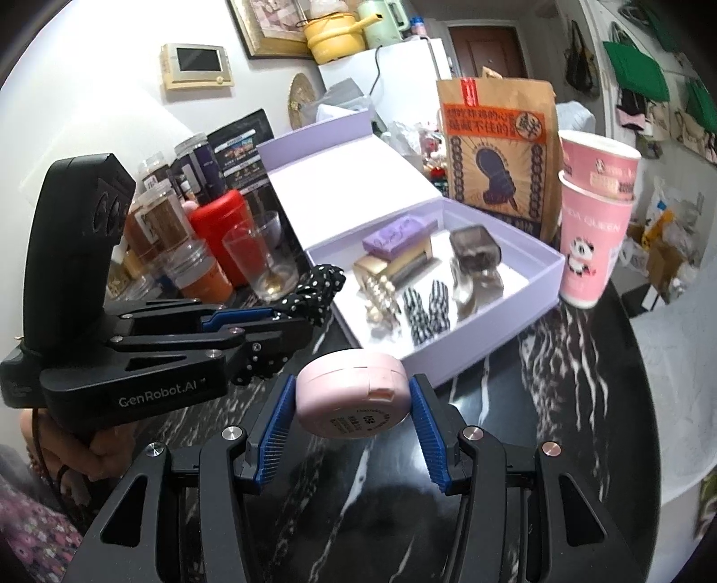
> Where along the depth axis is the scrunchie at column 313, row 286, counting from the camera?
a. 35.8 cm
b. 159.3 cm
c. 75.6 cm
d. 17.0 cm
d
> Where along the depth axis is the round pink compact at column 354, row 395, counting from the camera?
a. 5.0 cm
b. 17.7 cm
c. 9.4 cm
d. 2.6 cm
c
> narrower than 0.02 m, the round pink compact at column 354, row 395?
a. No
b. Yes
a
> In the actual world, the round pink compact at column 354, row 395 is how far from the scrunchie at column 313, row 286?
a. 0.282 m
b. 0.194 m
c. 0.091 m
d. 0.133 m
c
